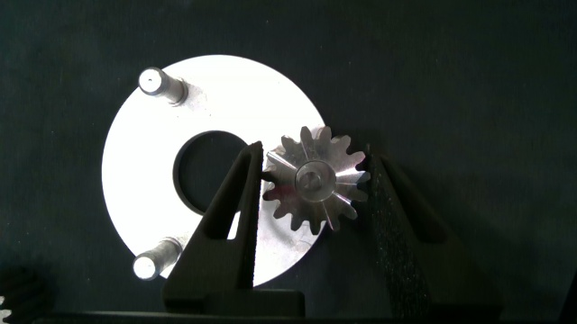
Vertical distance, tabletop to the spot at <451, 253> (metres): 0.099
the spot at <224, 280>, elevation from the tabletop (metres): 0.108
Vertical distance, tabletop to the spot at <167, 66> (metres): 0.000
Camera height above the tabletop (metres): 0.173
